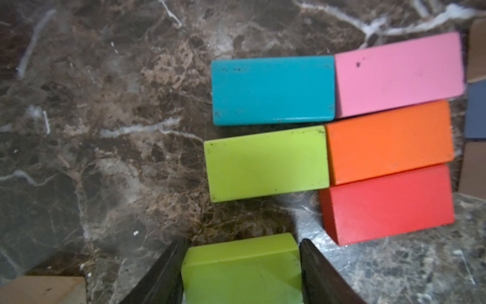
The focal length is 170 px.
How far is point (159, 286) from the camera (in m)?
0.066
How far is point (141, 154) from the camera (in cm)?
10.0
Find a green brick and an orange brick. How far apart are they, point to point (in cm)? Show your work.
Green brick: at (248, 270), depth ≈ 8.1 cm
Orange brick: at (400, 139), depth ≈ 8.3 cm
Offset across the image ≈ 9.5 cm
Depth offset = 8.3 − 8.1 = 0.2 cm
Distance = √(offset across the image² + depth offset²) = √(9.5² + 0.2²) = 9.5 cm
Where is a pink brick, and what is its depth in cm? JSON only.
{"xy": [412, 72], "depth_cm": 8.1}
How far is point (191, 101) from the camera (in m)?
0.098
